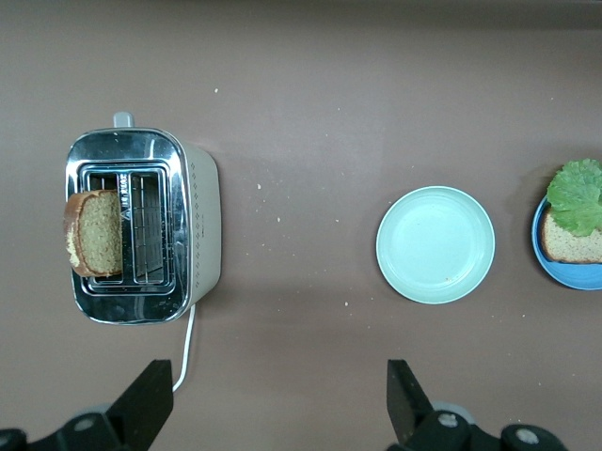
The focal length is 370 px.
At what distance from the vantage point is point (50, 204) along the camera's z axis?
63.4cm

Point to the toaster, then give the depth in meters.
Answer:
(193,231), 0.465 meters

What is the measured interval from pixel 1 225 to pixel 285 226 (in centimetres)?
50.3

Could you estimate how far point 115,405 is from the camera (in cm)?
11.7

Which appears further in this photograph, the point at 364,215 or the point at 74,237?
the point at 364,215

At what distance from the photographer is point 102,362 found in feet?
2.146

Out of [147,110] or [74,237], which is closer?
[74,237]

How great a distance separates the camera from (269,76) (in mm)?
613

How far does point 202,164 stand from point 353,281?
316 mm

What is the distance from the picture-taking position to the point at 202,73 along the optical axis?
0.614m

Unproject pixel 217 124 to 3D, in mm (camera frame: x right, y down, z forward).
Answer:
(-147, -179, 620)

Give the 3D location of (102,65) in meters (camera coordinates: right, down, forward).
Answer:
(-0.344, -0.280, 0.615)

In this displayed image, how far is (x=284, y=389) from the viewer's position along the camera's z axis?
25.69 inches

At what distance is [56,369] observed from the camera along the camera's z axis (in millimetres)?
657

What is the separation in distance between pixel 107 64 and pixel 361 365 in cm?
68.4

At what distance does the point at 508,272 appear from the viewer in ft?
2.072

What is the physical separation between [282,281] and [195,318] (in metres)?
0.170
